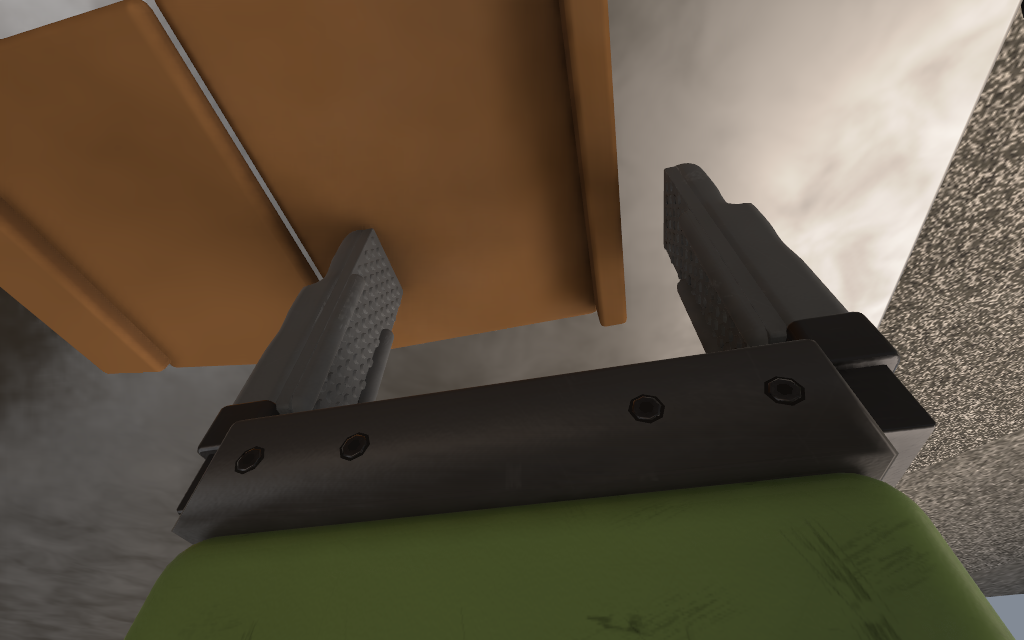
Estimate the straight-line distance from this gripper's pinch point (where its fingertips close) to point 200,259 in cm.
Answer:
11.3

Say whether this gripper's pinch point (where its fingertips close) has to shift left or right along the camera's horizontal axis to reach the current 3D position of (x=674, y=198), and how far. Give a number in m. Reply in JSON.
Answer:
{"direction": "right", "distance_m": 0.044}

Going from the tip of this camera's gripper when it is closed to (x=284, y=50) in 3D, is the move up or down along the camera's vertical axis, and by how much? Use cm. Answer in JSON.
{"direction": "up", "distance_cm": 4.1}

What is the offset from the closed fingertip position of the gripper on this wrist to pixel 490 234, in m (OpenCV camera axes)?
(-0.010, -0.001, 0.001)

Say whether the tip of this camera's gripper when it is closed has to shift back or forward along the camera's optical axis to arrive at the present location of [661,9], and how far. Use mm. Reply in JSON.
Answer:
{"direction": "forward", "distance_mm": 44}

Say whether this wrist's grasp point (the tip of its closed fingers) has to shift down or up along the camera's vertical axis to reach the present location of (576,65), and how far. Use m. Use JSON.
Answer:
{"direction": "up", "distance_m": 0.034}

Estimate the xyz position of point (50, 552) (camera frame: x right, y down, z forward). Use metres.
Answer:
(-0.552, 0.278, 0.532)

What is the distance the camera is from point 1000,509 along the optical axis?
7.668 ft

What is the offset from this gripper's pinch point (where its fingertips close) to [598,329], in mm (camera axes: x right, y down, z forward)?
(59, 35, 167)

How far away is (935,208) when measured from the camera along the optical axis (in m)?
1.175

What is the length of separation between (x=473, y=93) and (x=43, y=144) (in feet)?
0.432

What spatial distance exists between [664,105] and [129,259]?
23.9 cm

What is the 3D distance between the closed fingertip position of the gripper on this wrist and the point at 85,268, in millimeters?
167

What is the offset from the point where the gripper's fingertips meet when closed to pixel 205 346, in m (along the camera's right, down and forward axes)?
(-0.136, 0.040, 0.042)

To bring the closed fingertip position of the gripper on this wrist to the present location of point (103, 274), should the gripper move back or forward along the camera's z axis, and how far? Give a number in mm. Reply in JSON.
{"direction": "forward", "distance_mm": 19}

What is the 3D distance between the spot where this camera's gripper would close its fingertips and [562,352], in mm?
192

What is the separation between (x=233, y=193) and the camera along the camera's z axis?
5.36 inches

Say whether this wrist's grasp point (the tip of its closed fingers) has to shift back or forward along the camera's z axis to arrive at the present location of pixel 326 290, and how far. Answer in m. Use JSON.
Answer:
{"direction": "back", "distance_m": 0.029}

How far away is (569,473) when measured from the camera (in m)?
0.056

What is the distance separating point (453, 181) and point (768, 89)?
177mm
